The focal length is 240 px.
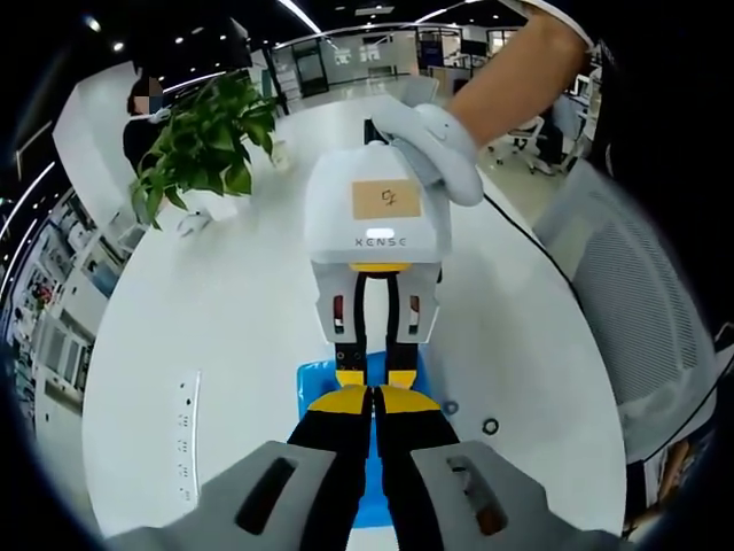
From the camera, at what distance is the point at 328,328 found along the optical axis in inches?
6.55

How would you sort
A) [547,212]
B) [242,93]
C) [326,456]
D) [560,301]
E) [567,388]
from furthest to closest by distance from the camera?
1. [242,93]
2. [547,212]
3. [560,301]
4. [567,388]
5. [326,456]

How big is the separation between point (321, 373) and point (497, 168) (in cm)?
228.3

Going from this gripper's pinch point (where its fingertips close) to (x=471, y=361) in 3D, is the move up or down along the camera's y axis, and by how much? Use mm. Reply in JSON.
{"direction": "down", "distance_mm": 39}

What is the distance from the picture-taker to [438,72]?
353.9 cm

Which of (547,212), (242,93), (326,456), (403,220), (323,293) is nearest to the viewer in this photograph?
(326,456)

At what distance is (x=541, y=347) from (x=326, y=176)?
303 mm

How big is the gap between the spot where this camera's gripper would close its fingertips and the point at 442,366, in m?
0.163

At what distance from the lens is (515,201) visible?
1.543 metres

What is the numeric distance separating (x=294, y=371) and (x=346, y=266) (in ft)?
0.616

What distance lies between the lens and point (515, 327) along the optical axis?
26.4 centimetres

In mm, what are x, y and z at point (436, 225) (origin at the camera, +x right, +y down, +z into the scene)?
(25, -20, 91)

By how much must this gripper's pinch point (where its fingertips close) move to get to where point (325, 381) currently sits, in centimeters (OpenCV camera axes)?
(-5.6, 5.7, 13.1)

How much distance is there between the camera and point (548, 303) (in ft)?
0.898

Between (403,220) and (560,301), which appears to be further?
(560,301)

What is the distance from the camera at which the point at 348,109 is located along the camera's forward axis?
1.069m

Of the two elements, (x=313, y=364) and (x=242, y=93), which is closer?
(x=313, y=364)

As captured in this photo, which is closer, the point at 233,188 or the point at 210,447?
the point at 210,447

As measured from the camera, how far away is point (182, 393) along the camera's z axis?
257 millimetres

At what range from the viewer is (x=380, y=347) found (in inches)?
11.04

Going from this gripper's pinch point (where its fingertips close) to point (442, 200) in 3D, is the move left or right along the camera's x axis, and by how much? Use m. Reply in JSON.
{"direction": "right", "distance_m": 0.029}

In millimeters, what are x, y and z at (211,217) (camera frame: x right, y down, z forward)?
(-434, -159, 537)

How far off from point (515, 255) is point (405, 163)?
1.060 feet

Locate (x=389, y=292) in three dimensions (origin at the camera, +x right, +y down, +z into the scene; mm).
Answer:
(12, 11, 170)

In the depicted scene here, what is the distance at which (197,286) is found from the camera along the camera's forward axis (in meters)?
0.394

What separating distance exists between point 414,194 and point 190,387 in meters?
0.395

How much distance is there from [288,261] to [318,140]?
1.972ft
